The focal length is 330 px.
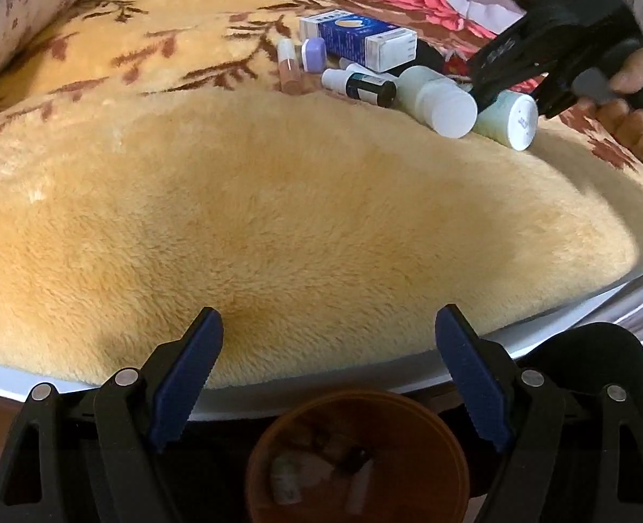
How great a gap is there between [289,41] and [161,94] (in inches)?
5.73

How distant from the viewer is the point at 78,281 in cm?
10.5

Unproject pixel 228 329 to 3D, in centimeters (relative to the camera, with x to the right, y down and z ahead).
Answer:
(-3.5, 2.6, 12.1)

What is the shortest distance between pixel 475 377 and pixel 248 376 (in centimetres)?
8.9

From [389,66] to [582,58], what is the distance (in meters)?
0.16

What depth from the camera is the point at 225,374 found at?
0.13 m

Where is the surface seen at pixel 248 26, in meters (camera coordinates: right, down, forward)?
(-0.085, -0.262, 0.297)

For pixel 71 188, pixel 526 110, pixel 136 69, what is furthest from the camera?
pixel 136 69

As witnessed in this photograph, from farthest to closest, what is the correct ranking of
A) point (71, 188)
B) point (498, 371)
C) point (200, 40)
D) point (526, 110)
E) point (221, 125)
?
point (200, 40)
point (526, 110)
point (221, 125)
point (71, 188)
point (498, 371)

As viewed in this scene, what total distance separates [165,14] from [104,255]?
1.284 ft

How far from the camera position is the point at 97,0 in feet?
1.05

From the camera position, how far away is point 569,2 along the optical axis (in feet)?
0.35

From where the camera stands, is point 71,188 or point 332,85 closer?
point 71,188

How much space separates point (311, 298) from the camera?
0.13 m

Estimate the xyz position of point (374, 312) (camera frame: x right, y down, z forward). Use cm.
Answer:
(2.2, 2.2, 13.6)

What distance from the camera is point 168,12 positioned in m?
0.32

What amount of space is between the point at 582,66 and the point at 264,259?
0.731ft

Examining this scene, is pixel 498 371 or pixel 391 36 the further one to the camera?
pixel 391 36

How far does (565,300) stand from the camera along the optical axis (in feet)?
0.58

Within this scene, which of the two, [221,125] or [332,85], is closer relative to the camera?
[221,125]

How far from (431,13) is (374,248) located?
63.9 cm

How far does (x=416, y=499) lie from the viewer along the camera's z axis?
1.198 ft

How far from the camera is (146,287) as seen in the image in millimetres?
114
